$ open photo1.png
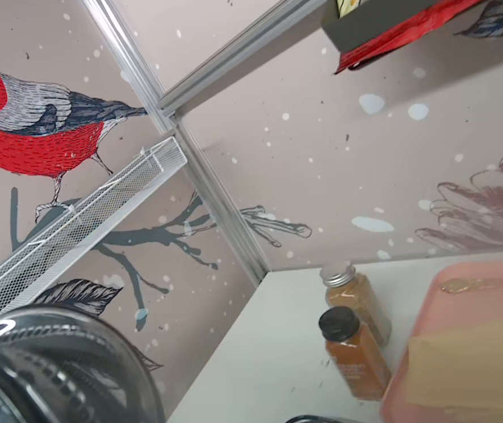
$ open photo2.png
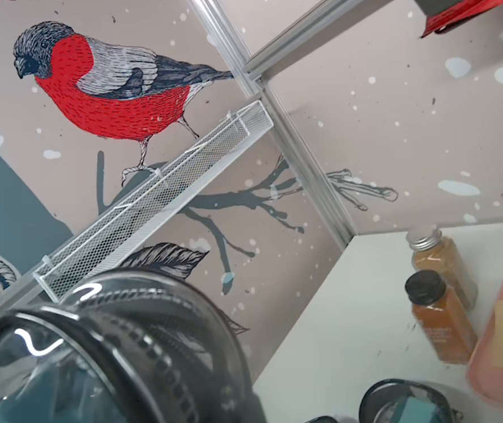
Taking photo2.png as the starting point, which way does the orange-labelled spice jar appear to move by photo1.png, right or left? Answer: left
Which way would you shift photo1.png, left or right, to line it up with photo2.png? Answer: right
